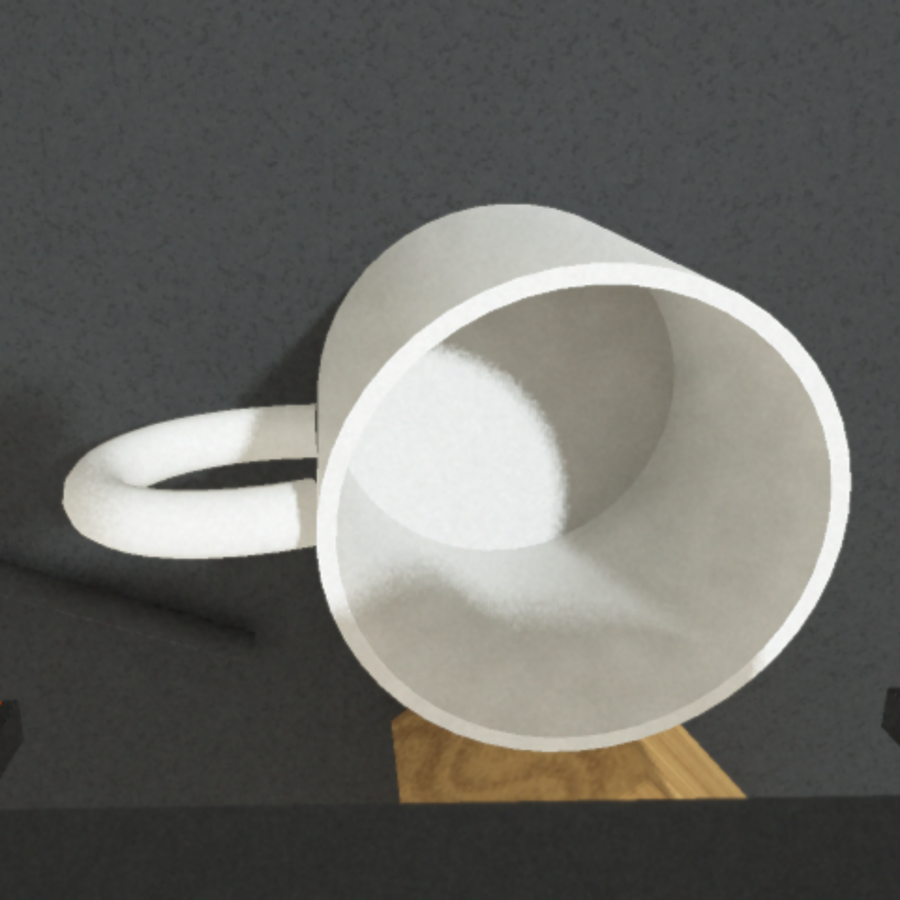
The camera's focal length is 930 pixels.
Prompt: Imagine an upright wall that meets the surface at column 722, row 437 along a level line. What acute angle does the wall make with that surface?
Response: 0 degrees

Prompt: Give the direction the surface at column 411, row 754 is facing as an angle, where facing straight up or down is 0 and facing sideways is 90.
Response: 90 degrees

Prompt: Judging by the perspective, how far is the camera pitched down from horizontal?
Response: 67 degrees

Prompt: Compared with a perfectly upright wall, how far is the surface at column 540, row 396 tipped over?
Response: 90 degrees

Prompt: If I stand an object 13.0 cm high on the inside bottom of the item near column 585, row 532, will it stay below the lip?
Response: no

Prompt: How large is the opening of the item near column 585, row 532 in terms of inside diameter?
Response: 6.9 cm

